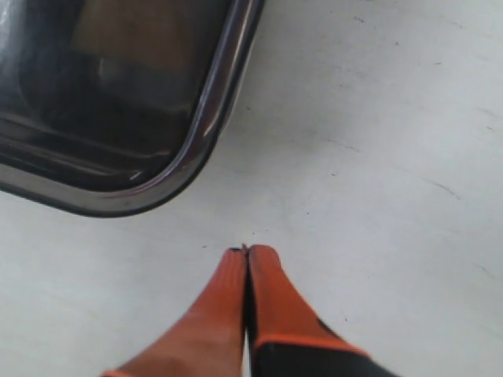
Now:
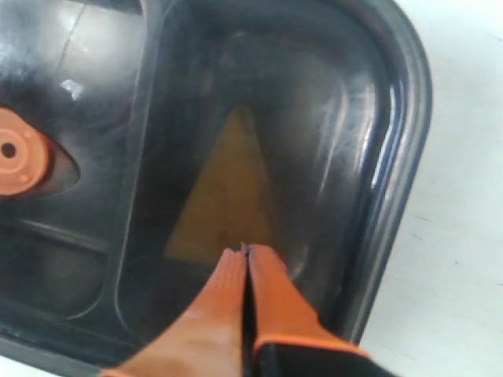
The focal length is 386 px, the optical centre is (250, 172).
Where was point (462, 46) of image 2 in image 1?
out of view
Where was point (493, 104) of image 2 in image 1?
out of view
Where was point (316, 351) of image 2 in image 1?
on the gripper
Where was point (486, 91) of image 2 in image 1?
out of view
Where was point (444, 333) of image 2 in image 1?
[379, 125]
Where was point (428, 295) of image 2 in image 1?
[364, 87]
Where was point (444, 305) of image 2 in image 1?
[379, 96]
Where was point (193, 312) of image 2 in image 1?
on the gripper
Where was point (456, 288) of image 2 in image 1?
[389, 77]
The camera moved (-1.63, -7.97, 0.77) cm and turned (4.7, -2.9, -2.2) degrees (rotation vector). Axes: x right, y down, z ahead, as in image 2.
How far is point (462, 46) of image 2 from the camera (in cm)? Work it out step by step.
In image 1: out of view, so can't triangulate
Depth by eye ≈ 15.6 cm
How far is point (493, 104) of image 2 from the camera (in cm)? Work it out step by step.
In image 1: out of view, so can't triangulate
Depth by eye ≈ 15.8 cm
